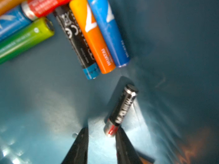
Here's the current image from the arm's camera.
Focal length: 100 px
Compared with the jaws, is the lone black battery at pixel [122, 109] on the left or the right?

right

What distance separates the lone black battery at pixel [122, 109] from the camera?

~8.1 cm

